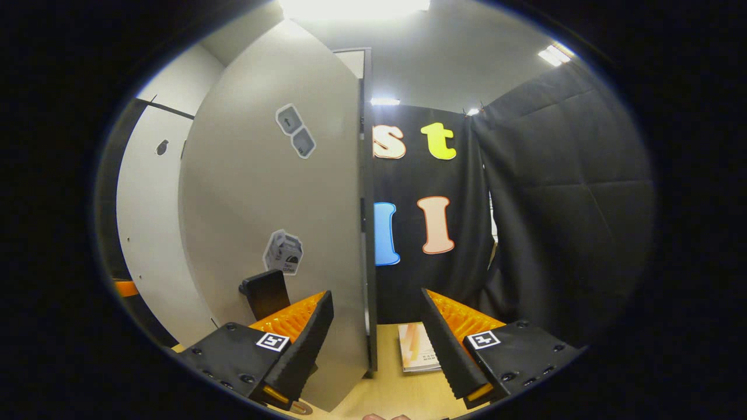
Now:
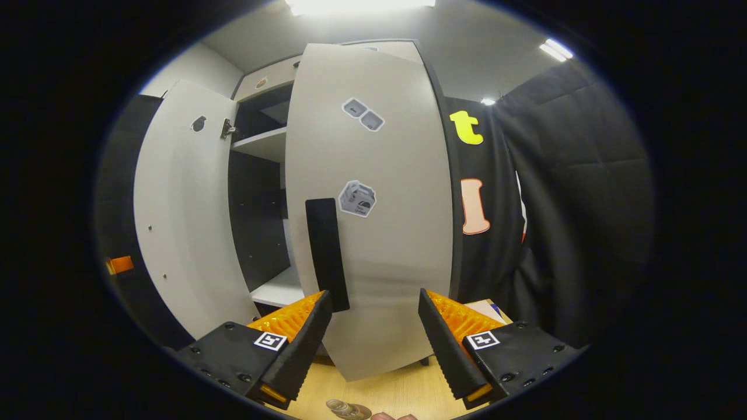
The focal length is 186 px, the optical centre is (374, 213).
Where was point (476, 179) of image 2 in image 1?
[442, 197]
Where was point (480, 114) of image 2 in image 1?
[456, 126]
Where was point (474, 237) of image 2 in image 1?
[436, 257]
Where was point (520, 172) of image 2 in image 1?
[493, 191]
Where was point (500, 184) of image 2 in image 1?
[470, 202]
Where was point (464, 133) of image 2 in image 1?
[436, 148]
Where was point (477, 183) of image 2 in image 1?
[444, 201]
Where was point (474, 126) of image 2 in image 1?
[448, 139]
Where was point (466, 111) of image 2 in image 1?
[442, 123]
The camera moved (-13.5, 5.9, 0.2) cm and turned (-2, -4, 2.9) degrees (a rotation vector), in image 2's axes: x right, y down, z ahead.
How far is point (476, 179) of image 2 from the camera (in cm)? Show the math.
In image 1: (442, 197)
Lens distortion: too large to triangulate
Depth by eye ≈ 86.3 cm
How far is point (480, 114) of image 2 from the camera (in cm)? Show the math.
In image 1: (456, 126)
Lens distortion: too large to triangulate
Depth by eye ≈ 89.5 cm
